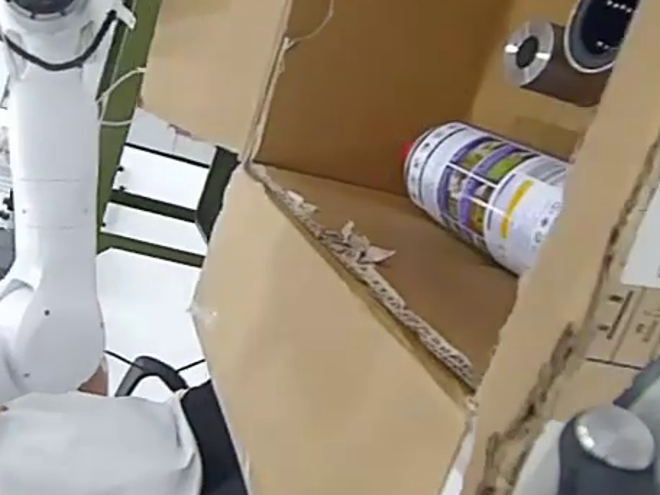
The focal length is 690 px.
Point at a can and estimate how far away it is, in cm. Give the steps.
Position in the image: (491, 191)
Edge pixels: (456, 234), (506, 138)
Span in the image = sqrt((506 - 456)^2 + (234 - 138)^2) = 108 px
Real span ≈ 6.0 cm
Depth = focal length * real span / span in the image = 690 * 6.0 / 108 = 38.3 cm
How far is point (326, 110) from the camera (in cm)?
47.9
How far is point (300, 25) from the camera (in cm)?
45.8
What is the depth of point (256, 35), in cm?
47.4
